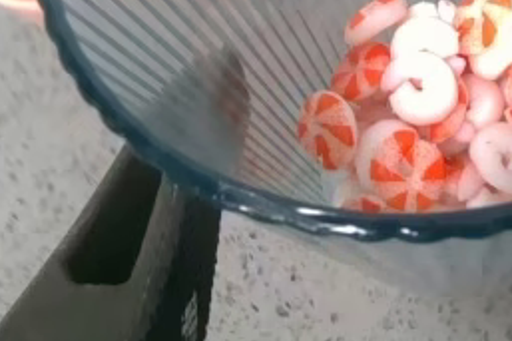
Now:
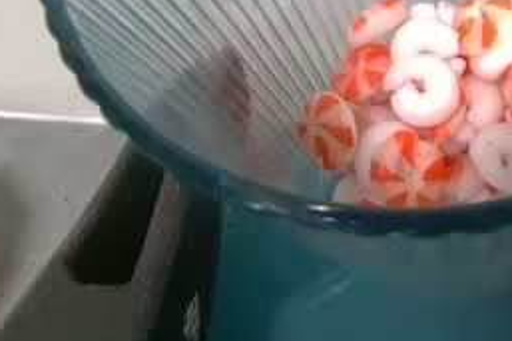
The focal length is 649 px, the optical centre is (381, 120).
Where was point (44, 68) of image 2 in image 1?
out of view
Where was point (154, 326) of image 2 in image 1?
on the gripper
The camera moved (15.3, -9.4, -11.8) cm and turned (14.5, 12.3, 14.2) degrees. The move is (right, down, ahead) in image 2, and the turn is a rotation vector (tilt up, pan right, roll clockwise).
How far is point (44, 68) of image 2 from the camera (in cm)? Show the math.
Same point in image 1: out of view, so can't triangulate
Estimated depth: about 47.5 cm
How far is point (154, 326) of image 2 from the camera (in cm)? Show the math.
Same point in image 1: it moves with the camera, so can't triangulate
Estimated depth: about 7.7 cm
